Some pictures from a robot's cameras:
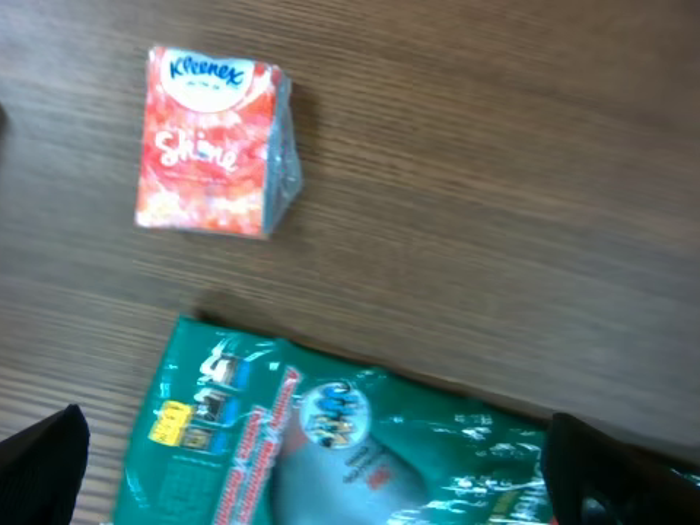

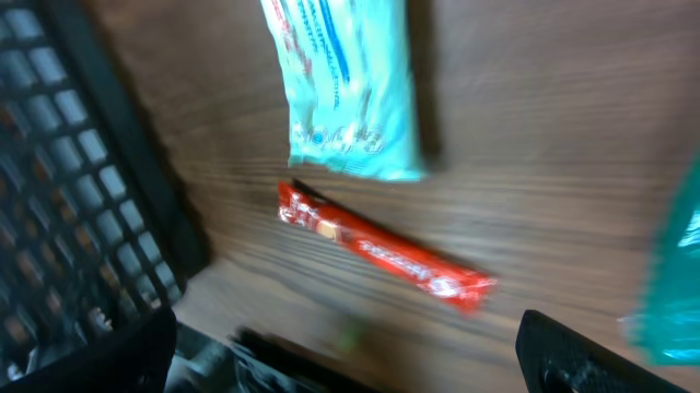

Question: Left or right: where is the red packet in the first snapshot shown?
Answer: left

